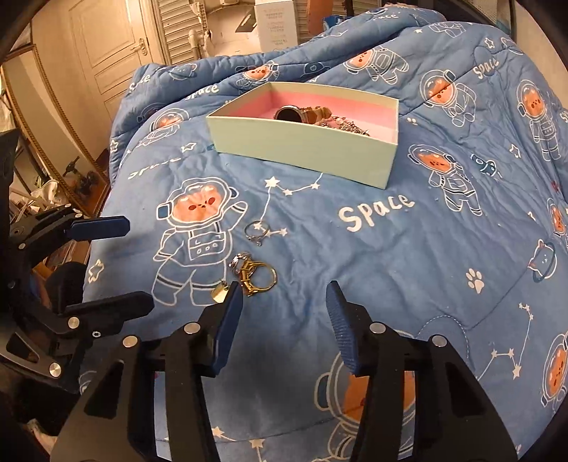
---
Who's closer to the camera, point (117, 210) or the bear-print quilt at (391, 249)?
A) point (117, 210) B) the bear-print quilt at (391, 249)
B

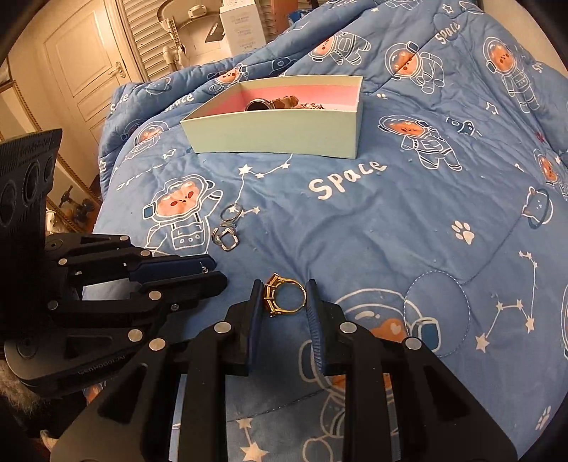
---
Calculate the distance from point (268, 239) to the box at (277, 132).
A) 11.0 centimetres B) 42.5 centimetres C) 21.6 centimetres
A

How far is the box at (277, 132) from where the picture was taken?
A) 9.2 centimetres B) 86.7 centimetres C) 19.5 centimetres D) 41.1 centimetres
C

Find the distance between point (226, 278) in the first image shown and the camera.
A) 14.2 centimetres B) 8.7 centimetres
A

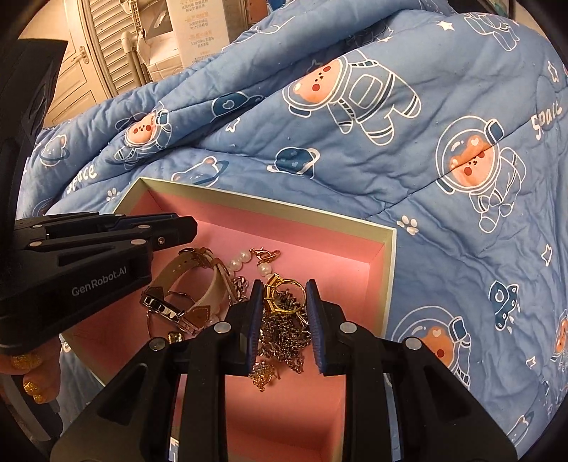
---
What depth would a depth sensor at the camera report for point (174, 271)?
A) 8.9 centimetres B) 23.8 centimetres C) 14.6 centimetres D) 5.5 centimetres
C

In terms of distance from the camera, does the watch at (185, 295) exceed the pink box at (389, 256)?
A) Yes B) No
A

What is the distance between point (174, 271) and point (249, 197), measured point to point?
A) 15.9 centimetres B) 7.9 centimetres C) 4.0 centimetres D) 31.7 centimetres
B

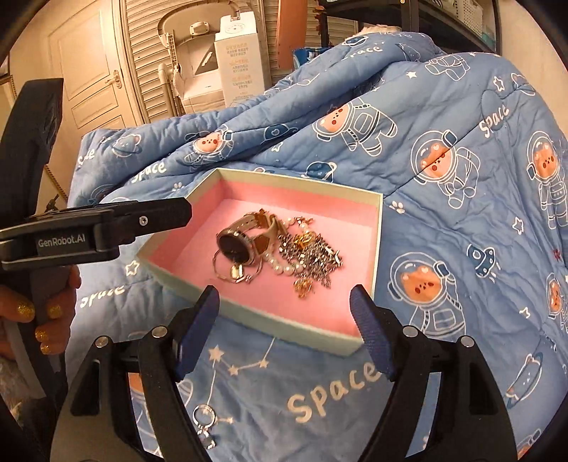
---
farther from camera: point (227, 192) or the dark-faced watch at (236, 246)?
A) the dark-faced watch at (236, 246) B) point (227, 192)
B

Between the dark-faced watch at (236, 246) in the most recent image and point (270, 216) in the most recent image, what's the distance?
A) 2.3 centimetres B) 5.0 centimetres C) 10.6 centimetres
B

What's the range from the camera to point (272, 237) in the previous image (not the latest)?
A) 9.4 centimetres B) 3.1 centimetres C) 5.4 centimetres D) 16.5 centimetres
D

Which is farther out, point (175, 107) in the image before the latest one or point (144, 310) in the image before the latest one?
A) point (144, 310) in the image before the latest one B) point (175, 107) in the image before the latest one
B

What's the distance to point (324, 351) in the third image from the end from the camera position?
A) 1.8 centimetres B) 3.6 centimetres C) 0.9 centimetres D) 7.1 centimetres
D

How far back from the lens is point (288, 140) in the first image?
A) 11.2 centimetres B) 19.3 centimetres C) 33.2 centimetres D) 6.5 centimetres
B

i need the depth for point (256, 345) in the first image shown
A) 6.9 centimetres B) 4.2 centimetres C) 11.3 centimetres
C

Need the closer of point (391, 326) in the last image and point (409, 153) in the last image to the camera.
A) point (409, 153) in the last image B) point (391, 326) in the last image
B

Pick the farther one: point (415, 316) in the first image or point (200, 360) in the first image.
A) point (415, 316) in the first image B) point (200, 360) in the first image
A

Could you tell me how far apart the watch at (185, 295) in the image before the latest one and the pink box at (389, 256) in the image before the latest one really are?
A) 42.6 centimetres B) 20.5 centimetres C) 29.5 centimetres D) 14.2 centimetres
D

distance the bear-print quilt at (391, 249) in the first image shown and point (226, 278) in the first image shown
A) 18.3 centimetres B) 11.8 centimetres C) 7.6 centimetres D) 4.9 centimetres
B

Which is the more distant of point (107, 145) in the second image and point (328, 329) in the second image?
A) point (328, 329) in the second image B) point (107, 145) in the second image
B

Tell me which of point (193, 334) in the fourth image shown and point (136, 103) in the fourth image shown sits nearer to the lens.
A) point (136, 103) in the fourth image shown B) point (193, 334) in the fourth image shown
B

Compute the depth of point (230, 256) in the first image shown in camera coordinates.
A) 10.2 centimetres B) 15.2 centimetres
B

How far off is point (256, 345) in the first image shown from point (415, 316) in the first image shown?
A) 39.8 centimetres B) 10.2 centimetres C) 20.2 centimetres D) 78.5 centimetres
B

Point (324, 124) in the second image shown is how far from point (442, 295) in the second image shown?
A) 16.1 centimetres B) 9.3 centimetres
A

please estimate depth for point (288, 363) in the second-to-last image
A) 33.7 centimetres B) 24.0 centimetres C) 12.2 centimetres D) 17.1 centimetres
C

